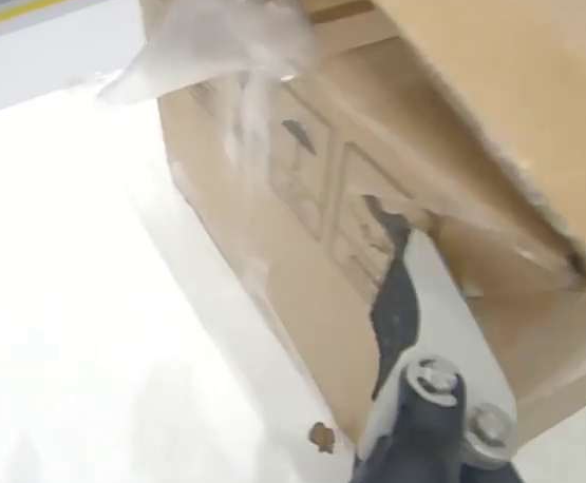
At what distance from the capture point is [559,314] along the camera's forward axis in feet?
0.373

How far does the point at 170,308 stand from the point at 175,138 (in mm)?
97

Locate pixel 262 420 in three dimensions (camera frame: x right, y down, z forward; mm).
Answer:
(-14, 83, 243)

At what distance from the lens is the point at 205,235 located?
0.312m

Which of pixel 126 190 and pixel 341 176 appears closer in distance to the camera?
pixel 341 176

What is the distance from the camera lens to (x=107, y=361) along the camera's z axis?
0.255m

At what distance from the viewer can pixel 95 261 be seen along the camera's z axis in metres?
0.295

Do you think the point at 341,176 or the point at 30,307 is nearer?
the point at 341,176

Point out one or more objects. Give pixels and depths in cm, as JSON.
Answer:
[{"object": "small brown crumb", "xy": [321, 432], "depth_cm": 24.0}]

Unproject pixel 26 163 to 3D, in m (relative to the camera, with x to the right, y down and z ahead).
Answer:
(-0.198, -0.058, 0.347)

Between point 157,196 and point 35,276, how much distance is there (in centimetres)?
9.7

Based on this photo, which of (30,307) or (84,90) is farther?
(84,90)

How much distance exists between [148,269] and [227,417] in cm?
9.9

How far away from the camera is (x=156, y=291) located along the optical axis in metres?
0.285

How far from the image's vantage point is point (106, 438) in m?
0.230

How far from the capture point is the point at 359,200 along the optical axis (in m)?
0.142

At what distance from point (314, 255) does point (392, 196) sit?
5.5 centimetres

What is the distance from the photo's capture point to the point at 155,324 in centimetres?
27.2
